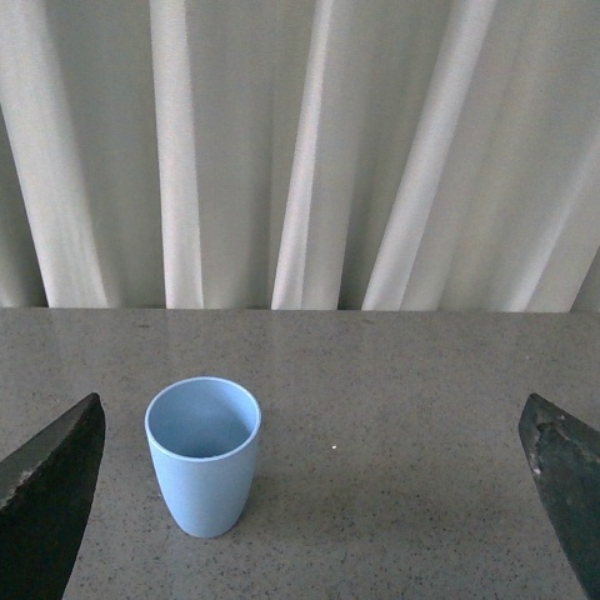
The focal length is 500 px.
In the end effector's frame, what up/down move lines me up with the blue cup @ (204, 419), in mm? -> down: 197 millimeters
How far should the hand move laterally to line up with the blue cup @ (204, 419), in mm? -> left: 51 millimeters
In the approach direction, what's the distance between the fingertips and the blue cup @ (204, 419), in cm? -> 21.2 centimeters
